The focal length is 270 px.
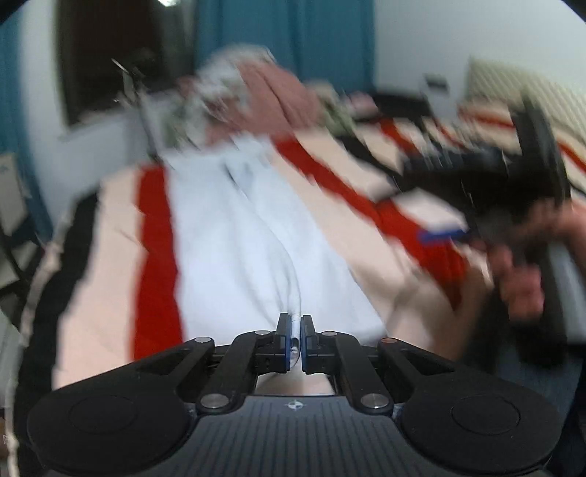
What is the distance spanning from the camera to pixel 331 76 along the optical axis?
172.5 cm

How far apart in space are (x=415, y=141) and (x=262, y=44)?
1.34 m

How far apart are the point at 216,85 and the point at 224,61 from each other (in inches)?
8.97

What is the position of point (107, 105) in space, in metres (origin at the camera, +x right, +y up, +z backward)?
(-1.242, 0.997, -1.272)

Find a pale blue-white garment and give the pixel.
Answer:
(238, 235)

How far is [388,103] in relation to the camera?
67.60 inches

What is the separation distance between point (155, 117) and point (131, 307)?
5.088 ft

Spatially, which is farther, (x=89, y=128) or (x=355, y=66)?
(x=355, y=66)

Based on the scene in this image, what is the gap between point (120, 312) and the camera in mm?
275

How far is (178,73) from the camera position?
1.42 meters

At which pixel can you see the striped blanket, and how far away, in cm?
[106, 279], 31.5 cm

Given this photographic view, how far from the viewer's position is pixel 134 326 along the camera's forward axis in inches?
10.29

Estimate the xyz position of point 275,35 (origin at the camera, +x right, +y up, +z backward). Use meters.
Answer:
(-0.137, 1.486, -1.388)

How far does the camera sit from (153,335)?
255 millimetres

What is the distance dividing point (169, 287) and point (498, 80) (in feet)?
5.66

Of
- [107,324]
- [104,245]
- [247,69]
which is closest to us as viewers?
[107,324]

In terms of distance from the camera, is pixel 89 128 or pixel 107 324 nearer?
pixel 107 324

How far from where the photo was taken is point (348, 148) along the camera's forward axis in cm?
72.6

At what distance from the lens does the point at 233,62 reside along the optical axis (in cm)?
116.9
